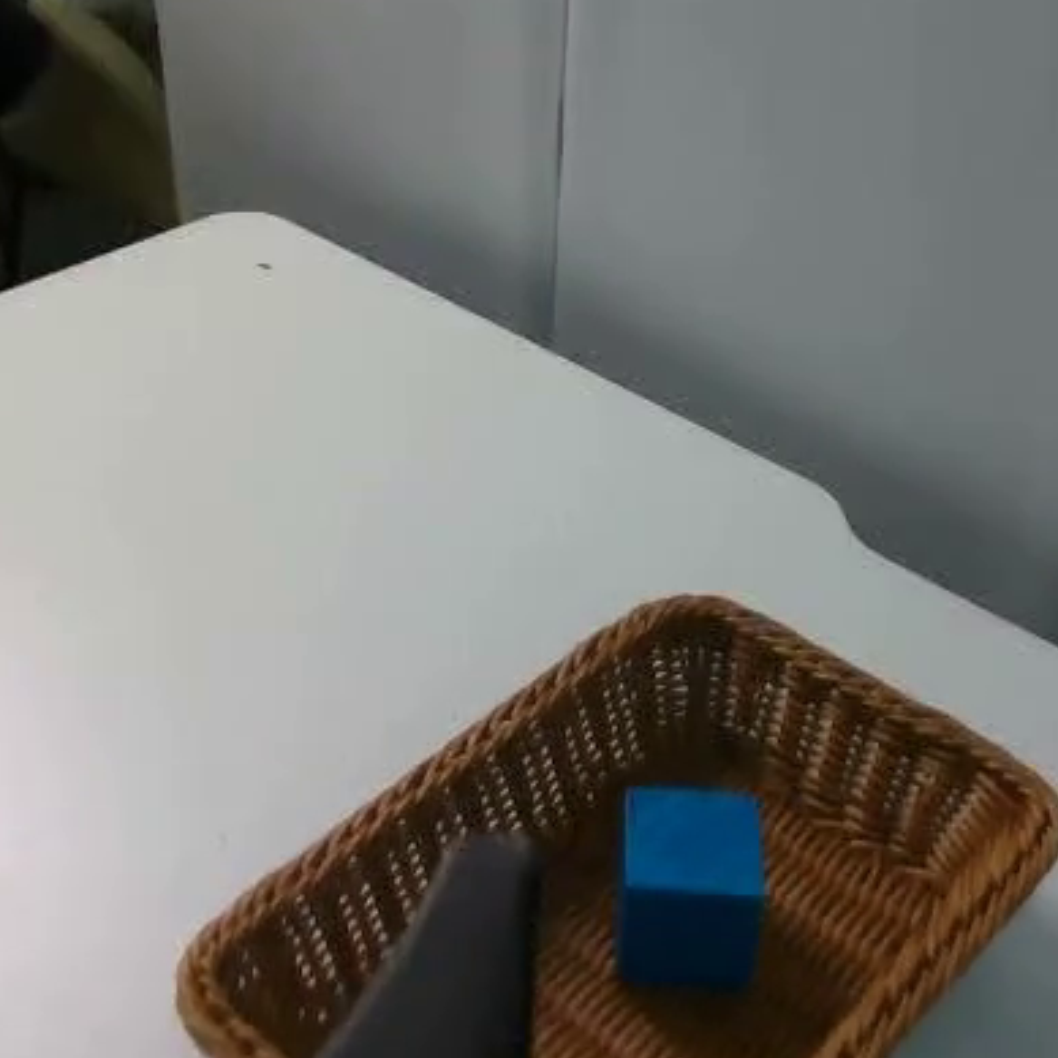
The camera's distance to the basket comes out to 683 mm.
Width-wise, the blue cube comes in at 52 mm.
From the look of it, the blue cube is 611 mm from the camera.
